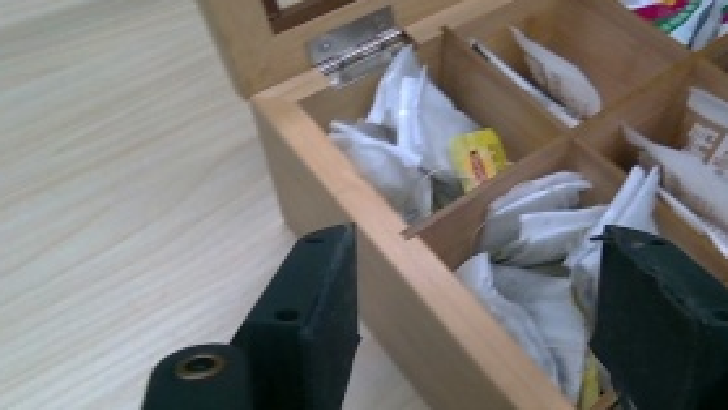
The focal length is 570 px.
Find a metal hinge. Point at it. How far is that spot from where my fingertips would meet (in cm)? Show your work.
Where the fingertips would meet: pixel (481, 280), depth ≈ 11.4 cm
Metal hinge: pixel (353, 48), depth ≈ 21.5 cm
Forward = object depth - fingertip depth = 21.5 - 11.4 = 10.1 cm
Right of the fingertips ≈ -4.0 cm
Down from the fingertips ≈ -8.1 cm
Straight-line distance = √(forward² + right² + down²) = √(10.1² + (-4.0)² + (-8.1)²) = 13.6 cm
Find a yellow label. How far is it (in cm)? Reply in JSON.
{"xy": [476, 152], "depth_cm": 20.3}
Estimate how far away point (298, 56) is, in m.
0.205
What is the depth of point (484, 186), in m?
0.179
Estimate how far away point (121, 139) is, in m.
0.285
